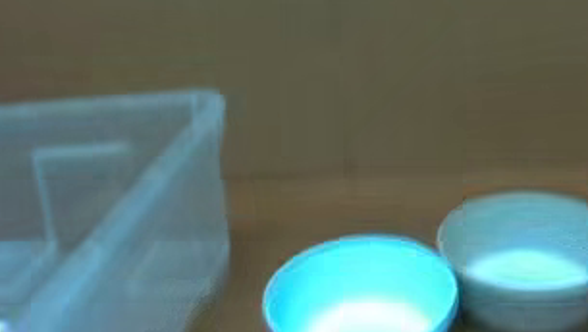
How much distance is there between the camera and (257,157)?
0.674 metres

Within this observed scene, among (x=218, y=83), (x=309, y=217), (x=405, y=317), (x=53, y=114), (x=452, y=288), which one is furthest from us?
(x=218, y=83)

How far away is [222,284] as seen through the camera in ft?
1.660

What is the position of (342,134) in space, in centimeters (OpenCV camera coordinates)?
(5.1, -3.3, 64.1)

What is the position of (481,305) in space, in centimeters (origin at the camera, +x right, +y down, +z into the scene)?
(12.3, 9.1, 40.3)

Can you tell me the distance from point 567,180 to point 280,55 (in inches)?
11.83

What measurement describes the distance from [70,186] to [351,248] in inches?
10.56

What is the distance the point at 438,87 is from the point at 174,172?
1.019 feet

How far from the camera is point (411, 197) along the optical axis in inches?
23.26

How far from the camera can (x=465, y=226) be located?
1.557ft

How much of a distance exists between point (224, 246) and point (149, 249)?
0.166 m

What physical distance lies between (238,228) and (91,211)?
0.430 ft

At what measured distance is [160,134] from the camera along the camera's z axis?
0.520m

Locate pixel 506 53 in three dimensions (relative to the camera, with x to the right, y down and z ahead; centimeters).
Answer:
(19.8, -10.5, 56.7)

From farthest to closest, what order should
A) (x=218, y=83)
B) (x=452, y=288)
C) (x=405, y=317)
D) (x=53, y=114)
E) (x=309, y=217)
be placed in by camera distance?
(x=218, y=83) → (x=309, y=217) → (x=53, y=114) → (x=405, y=317) → (x=452, y=288)

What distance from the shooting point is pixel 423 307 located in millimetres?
428

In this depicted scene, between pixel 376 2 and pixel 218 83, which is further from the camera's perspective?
pixel 218 83

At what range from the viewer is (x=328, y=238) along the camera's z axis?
54.7 centimetres

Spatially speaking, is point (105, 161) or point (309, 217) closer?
point (105, 161)

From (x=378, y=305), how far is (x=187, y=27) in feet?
1.111

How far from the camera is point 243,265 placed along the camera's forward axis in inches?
20.86

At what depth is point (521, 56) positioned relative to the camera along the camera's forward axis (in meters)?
0.566

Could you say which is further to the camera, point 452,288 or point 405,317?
point 405,317
